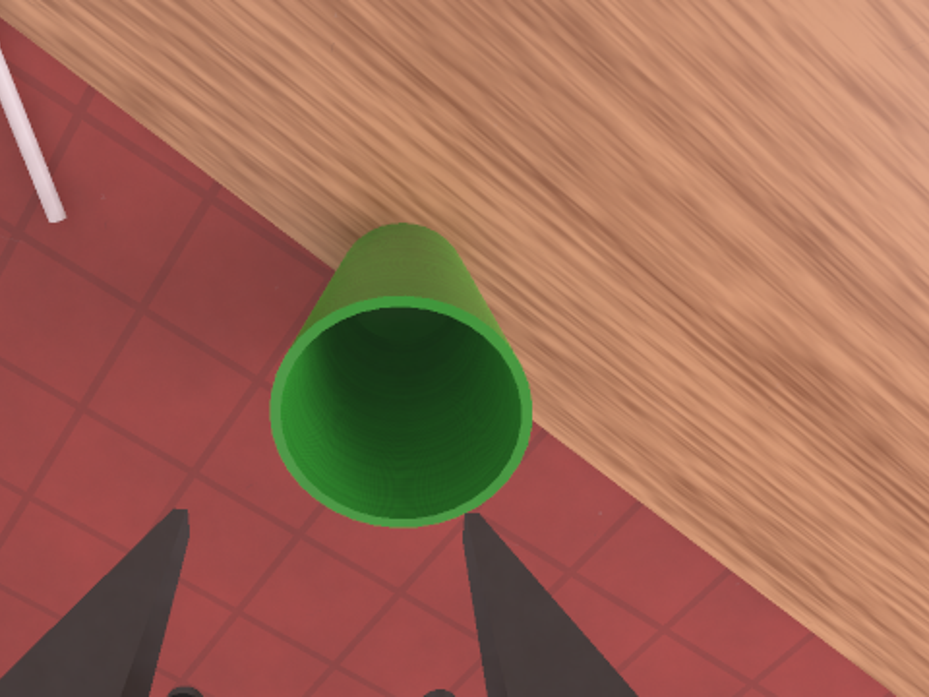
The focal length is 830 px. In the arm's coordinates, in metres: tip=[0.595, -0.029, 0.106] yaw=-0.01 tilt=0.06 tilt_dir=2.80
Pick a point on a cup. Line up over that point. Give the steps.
Cup: at (401, 388)
Where the gripper would land: (363, 269)
Gap right in the image ≈ 0.016 m
Gap up in the image ≈ -0.033 m
Image right, in the arm's axes = (cos(yaw), sin(yaw)) = (cos(-0.01), sin(-0.01)) = (1.000, -0.010)
Image up, in the arm's axes = (-sin(yaw), cos(yaw)) = (0.010, 1.000)
Move = gap right × image right + gap up × image up = 0.016 × (1.000, -0.010) + (-0.033) × (0.010, 1.000) = (0.016, -0.033) m
New position = tip + move = (0.595, -0.029) + (0.016, -0.033) = (0.611, -0.062) m
Distance to move = √(0.016² + (-0.033)²) = 0.037 m
Lined up to begin with (within 0.02 m)? 0.037 ≥ 0.02, so no
